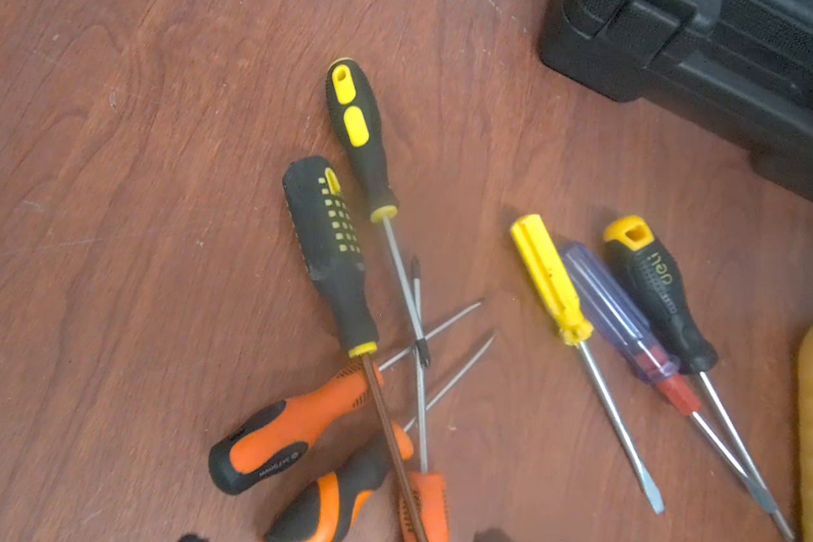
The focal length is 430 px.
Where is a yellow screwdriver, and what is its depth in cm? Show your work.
Pixel: (536, 248)
Edges: (522, 217), (660, 512)
Apparent size = √((660 − 522)² + (512 − 217)²) = 326 px
Actual size ≈ 16.2 cm
Depth = focal length × actual size ÷ apparent size = 430 × 16.2 ÷ 326 = 21.4 cm
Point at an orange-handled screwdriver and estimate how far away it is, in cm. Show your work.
Pixel: (271, 440)
Edges: (210, 472), (367, 390)
Apparent size = √((367 − 210)² + (472 − 390)²) = 177 px
Actual size ≈ 7.4 cm
Depth = focal length × actual size ÷ apparent size = 430 × 7.4 ÷ 177 = 18.0 cm
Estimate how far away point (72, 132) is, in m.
0.217
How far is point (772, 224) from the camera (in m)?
0.277
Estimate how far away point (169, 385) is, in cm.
19.9
